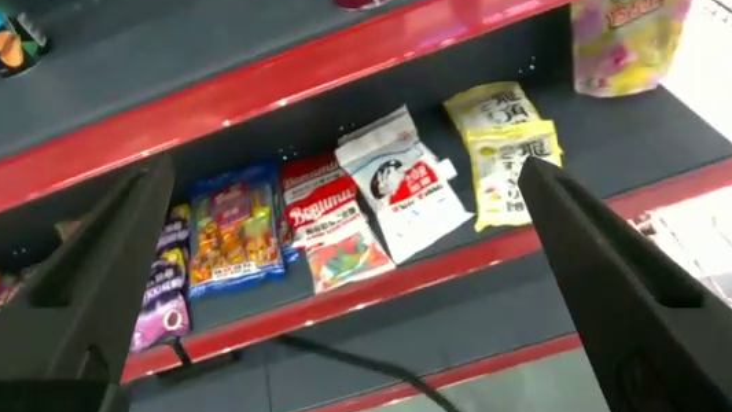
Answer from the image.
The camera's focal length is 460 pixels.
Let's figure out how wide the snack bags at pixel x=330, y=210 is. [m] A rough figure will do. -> Around 0.11 m
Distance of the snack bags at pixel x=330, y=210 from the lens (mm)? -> Around 732 mm
